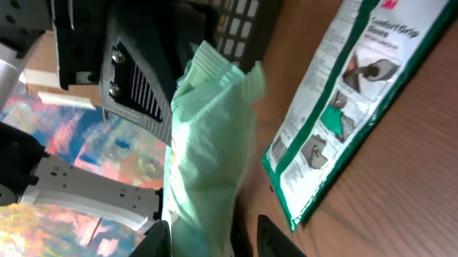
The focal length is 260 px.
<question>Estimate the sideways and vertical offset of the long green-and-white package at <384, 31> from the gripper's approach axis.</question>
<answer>15.5 centimetres to the right and 6.6 centimetres up</answer>
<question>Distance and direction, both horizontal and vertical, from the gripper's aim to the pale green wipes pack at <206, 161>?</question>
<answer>0.0 centimetres to the right and 3.6 centimetres up</answer>
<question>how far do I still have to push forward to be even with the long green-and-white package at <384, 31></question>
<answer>About 17.8 centimetres</answer>
